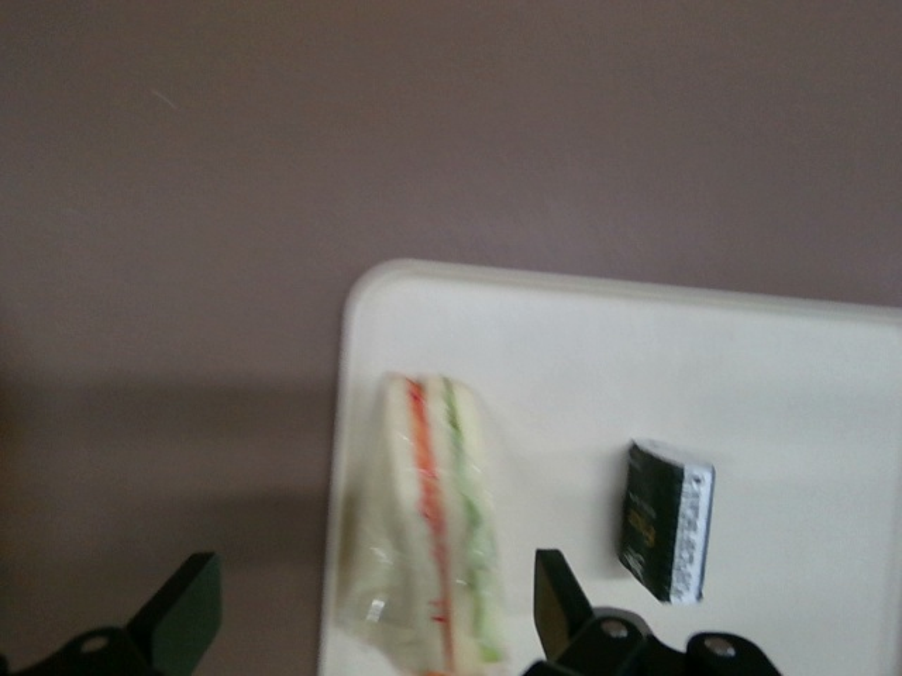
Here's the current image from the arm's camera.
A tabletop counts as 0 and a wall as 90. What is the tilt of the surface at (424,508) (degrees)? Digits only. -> 27
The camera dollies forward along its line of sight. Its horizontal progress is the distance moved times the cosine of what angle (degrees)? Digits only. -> 84
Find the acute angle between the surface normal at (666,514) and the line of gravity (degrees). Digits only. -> 81
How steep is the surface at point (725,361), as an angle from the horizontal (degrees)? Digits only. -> 1
